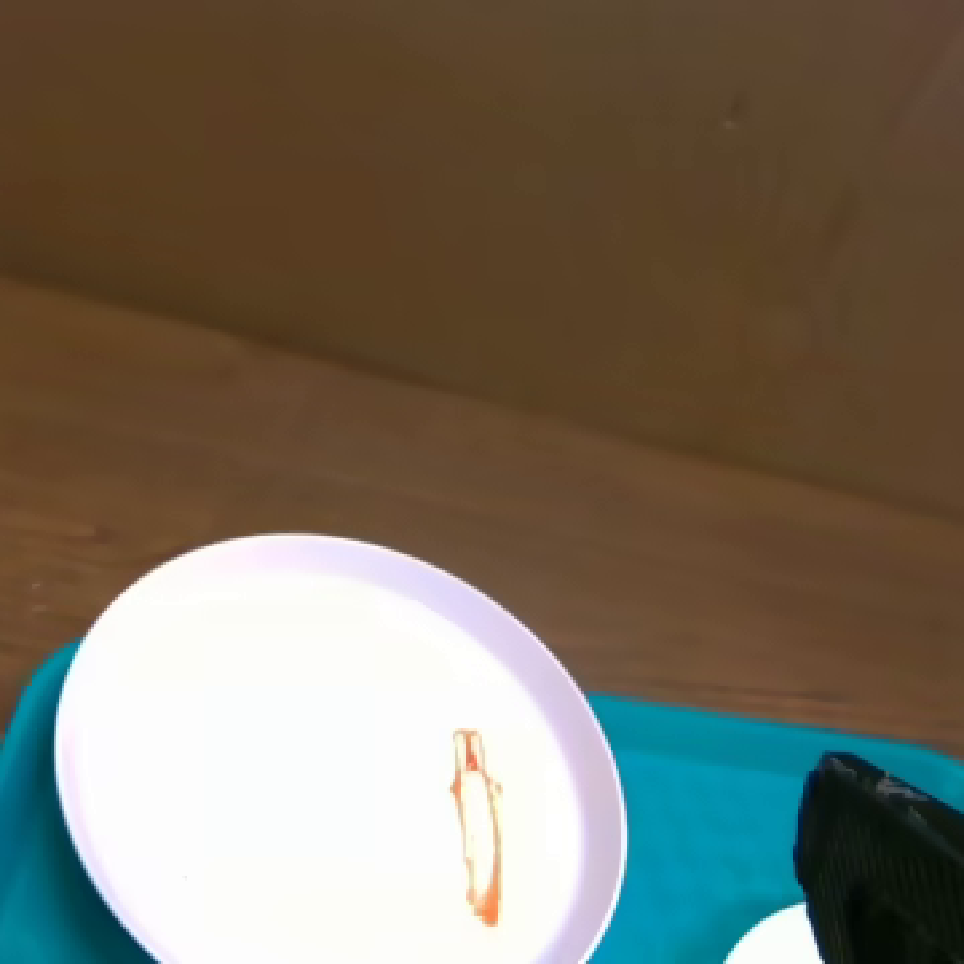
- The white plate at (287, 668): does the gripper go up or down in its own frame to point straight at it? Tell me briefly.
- Move the gripper down.
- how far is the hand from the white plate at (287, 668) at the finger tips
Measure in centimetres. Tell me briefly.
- It's 23.4 centimetres.
